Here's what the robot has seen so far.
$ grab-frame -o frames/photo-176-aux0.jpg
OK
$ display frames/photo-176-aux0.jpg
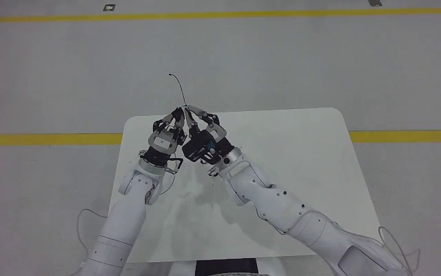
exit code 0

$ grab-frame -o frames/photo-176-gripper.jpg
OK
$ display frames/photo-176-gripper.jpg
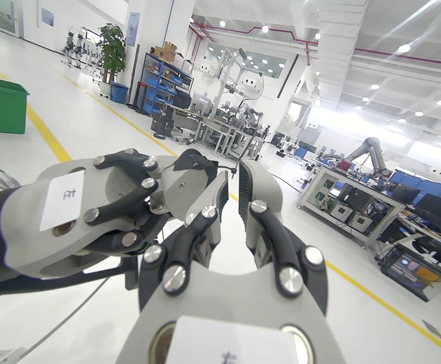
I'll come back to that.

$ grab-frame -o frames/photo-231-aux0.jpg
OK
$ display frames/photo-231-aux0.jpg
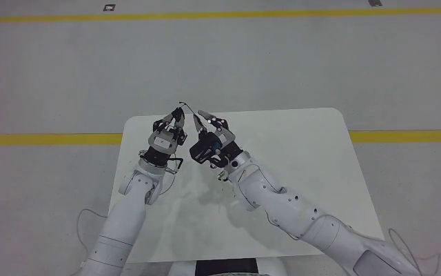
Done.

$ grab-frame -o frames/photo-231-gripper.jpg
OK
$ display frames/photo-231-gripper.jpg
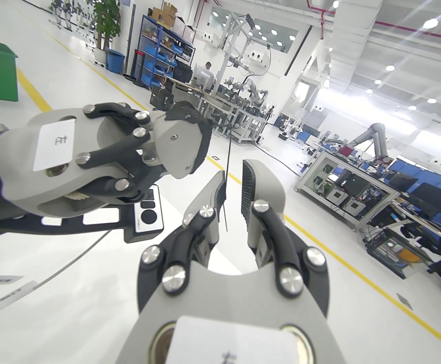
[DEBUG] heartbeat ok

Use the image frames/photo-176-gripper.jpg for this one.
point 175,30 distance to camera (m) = 4.81
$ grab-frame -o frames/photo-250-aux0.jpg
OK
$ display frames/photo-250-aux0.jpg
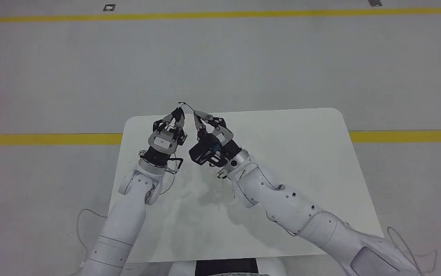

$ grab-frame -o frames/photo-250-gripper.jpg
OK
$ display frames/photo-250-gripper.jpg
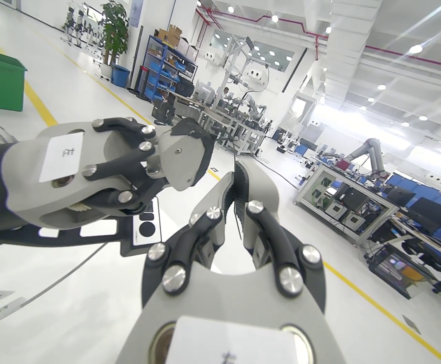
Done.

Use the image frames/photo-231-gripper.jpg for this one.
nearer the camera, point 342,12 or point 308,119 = point 342,12
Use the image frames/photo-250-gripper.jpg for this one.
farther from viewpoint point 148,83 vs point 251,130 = point 148,83
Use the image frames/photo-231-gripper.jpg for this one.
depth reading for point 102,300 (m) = 0.28
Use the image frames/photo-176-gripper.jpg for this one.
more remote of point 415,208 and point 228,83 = point 228,83
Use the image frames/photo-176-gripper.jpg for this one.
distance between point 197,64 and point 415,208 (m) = 9.25
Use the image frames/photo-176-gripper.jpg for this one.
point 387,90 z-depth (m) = 5.49
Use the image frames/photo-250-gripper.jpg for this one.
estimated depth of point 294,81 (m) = 6.27
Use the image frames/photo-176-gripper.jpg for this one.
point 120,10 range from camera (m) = 5.96
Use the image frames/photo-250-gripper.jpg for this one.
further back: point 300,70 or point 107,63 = point 300,70
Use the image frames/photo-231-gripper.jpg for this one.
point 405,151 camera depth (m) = 5.65
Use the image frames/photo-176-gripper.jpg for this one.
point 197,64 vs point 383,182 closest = point 383,182
